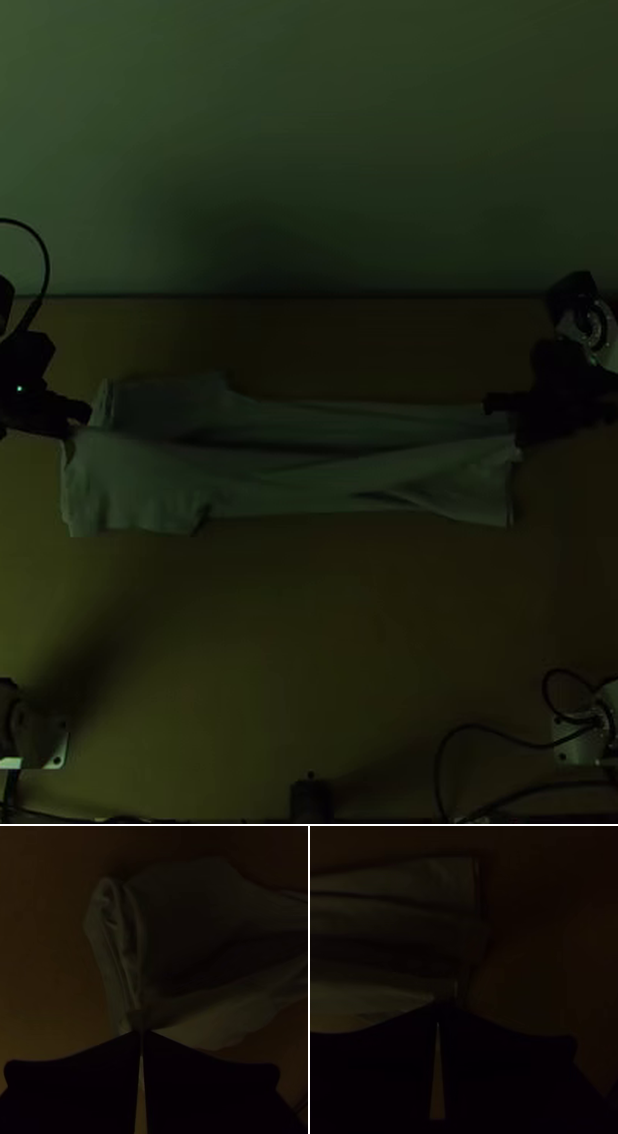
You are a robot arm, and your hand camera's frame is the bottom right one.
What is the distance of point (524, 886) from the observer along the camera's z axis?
168mm

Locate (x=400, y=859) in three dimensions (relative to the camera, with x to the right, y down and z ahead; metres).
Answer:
(-0.061, -0.120, 0.162)

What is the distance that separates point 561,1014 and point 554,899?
12.9cm

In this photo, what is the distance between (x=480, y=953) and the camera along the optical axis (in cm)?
18.7

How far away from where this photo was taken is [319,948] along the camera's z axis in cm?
15.5

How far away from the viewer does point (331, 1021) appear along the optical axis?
7.34 inches

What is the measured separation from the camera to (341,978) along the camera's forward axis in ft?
0.52

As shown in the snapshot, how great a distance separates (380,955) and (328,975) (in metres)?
0.06

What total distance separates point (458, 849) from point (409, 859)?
1.97 inches

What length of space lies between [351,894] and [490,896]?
0.474 feet

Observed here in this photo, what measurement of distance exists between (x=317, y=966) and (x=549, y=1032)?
27.0cm

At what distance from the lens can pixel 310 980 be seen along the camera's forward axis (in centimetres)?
16.1

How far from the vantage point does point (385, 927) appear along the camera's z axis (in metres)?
0.16

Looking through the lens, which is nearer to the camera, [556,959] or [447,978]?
[447,978]

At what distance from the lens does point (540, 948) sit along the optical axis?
18.8 cm

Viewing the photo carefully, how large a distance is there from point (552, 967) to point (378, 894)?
195 millimetres

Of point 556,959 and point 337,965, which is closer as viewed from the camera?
point 337,965

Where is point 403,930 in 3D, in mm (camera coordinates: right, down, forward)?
(-48, -40, 150)

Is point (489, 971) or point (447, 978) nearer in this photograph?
point (447, 978)

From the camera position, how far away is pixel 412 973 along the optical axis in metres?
0.16

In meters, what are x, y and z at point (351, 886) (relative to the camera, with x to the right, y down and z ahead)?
(-0.118, -0.097, 0.165)
